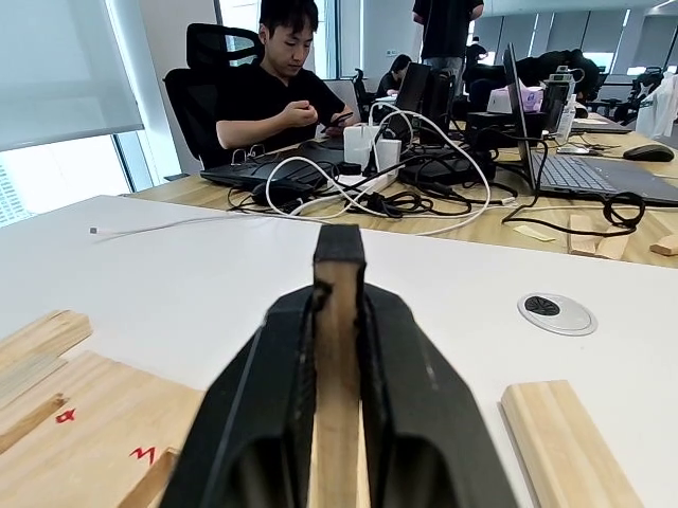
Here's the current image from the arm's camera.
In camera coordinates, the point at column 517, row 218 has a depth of 396 mm.
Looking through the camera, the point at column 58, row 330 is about 233 mm away.
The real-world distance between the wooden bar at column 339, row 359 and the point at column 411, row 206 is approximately 405 mm.
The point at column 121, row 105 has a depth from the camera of 1582 mm.
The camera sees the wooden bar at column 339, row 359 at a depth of 82 mm.
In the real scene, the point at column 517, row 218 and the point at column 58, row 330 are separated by 466 mm, point to point.
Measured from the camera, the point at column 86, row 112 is 1470 mm away.
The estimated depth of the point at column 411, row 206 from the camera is 457 mm.
